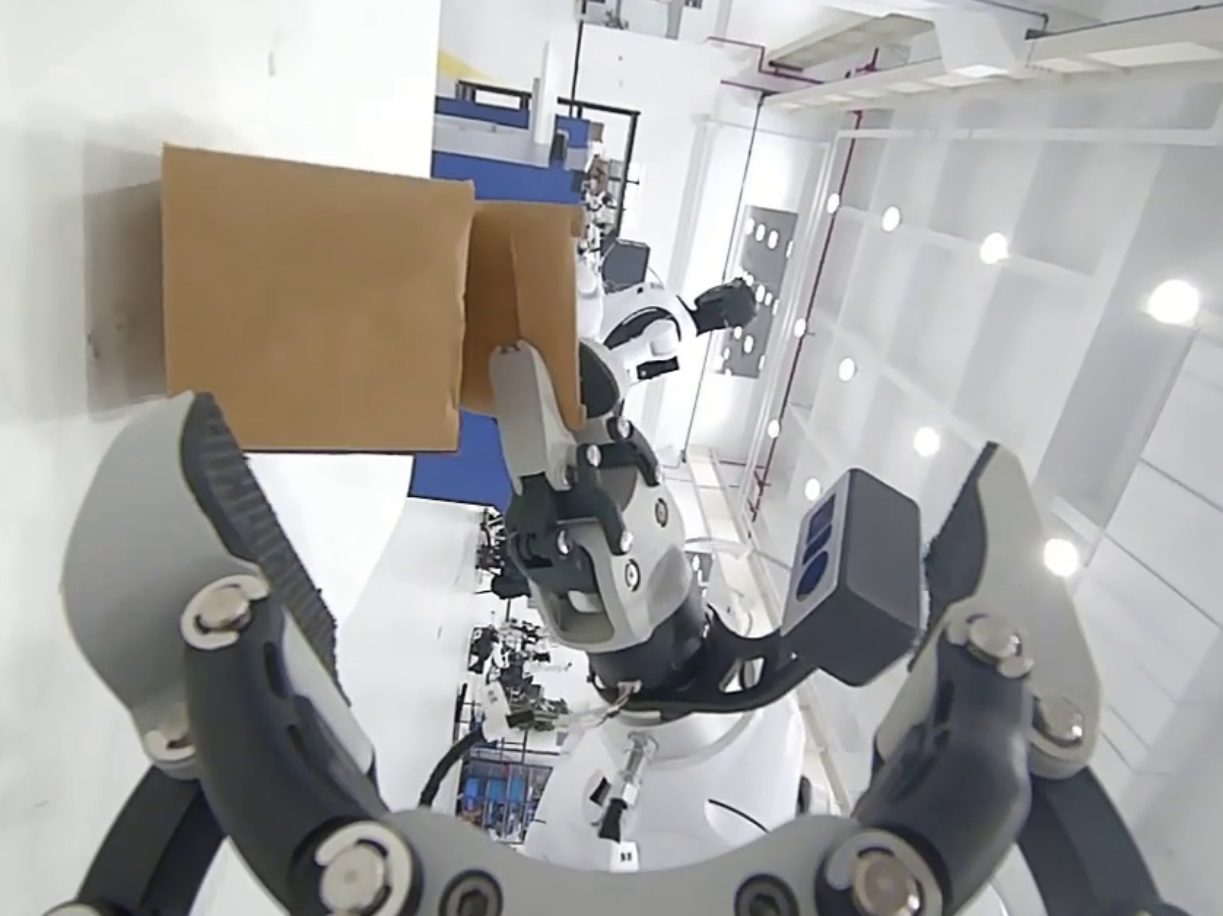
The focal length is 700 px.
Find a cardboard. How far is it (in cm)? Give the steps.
Pixel: (337, 305)
Edge pixels: (164, 299), (572, 299)
Size in pixels = 572 − 164 = 408 px
Real size ≈ 12.1 cm
Distance from the camera = focal length × real size / size in pixels = 700 × 12.1 / 408 = 20.8 cm
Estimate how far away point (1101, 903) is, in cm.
6.5
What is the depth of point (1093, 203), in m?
4.902
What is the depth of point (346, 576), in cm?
49.6
